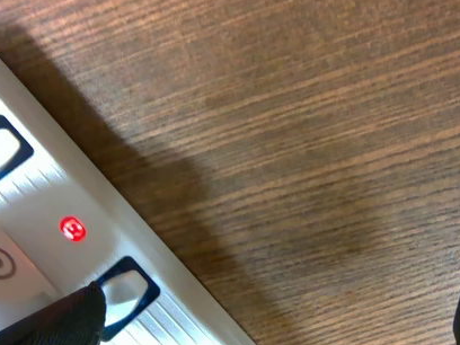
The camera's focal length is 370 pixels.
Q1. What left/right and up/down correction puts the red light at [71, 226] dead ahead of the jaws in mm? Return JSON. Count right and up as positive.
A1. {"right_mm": -59, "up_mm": 14}

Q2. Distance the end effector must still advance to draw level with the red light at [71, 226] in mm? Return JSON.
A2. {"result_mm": 16}

